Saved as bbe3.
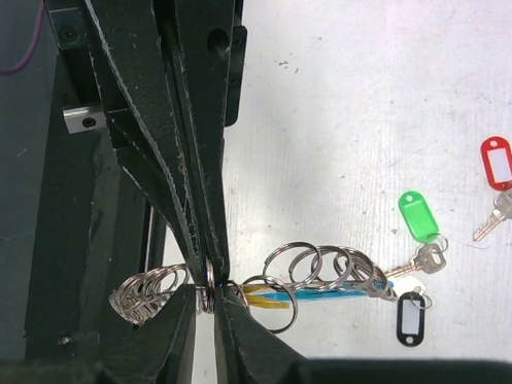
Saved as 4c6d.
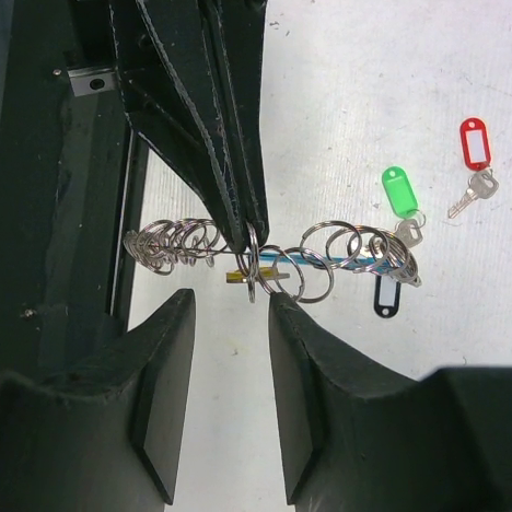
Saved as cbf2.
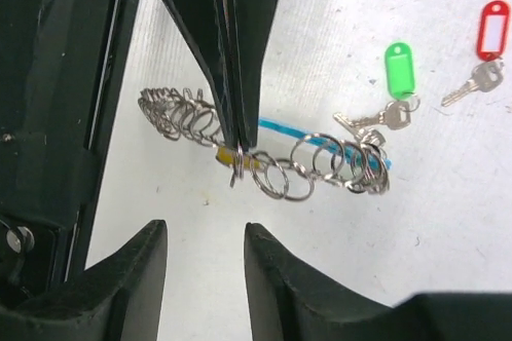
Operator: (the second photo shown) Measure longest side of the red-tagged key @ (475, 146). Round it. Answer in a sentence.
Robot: It's 5cm long.
